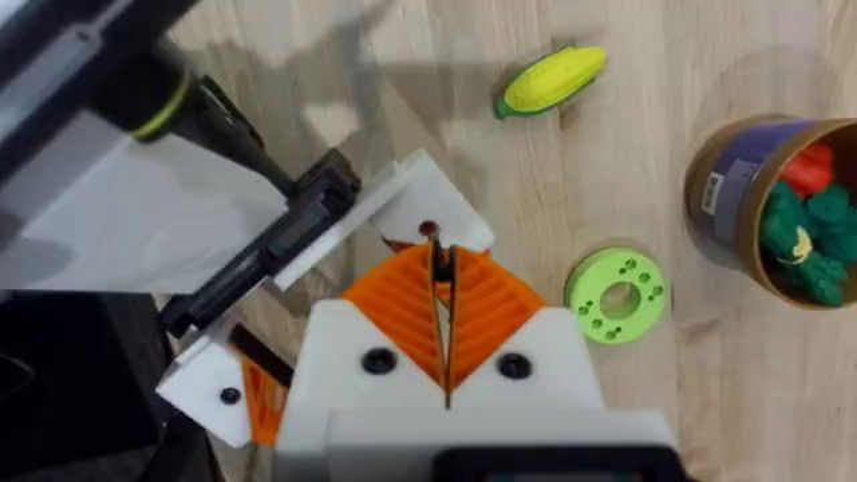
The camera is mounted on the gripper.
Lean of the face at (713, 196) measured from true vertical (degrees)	7 degrees
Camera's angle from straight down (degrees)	18 degrees
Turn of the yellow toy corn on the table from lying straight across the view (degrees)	26 degrees
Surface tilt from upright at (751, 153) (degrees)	4 degrees
